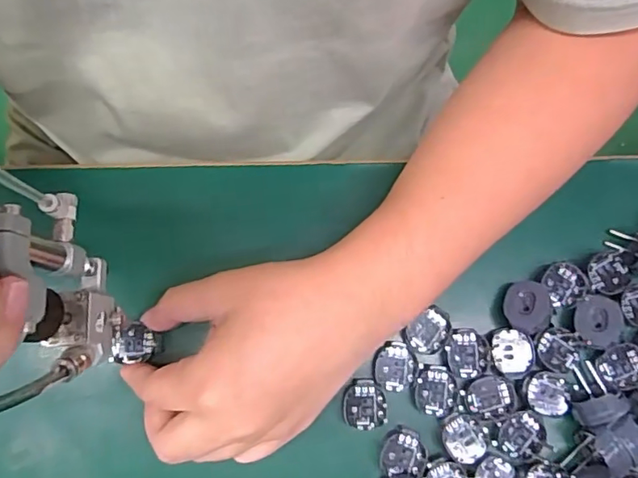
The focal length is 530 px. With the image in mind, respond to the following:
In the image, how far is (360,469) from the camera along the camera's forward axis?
306mm

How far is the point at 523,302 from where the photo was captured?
0.311m

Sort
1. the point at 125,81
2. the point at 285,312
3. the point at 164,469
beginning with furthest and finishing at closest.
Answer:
the point at 125,81 > the point at 164,469 > the point at 285,312

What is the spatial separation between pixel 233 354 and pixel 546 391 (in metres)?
0.185

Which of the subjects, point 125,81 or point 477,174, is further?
point 125,81

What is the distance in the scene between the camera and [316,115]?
1.212 feet

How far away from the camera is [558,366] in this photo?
0.311 m

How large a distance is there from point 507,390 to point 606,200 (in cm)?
14.2

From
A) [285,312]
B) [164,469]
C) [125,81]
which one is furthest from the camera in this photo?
[125,81]

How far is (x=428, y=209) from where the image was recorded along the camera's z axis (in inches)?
10.55

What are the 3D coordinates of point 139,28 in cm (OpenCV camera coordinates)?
(-10.5, -12.3, 30.6)

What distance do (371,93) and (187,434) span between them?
0.242 m

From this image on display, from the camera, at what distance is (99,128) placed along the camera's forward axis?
380mm

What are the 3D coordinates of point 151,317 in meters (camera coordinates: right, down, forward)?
(-0.097, 0.045, 0.307)

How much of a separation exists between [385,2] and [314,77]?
0.074 meters

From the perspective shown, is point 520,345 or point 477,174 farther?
point 520,345

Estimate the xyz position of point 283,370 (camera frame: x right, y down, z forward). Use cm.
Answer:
(-1.8, 6.4, 25.9)

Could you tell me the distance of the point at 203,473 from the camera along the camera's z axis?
0.302m

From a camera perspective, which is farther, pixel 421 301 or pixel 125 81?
pixel 125 81

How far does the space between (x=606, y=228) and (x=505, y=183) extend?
4.21 inches

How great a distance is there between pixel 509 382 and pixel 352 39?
0.716 ft

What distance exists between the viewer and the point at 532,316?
1.006 feet

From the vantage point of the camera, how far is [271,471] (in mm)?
306
